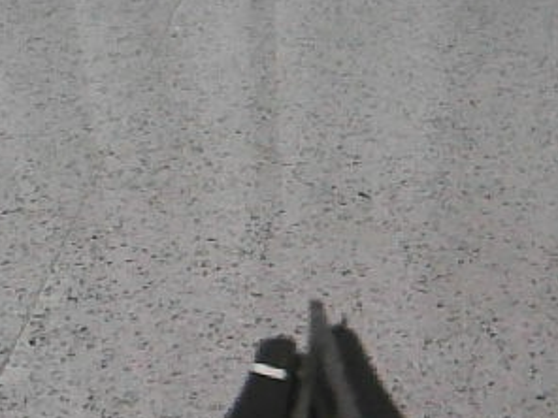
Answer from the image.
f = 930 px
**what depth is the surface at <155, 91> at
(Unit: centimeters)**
49.0

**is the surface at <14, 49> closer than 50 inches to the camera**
yes

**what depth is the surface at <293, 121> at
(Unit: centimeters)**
46.3

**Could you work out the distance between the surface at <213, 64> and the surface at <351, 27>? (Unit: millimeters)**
90

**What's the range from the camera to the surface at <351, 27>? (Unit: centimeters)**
54.4

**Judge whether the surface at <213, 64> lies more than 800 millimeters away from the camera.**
no

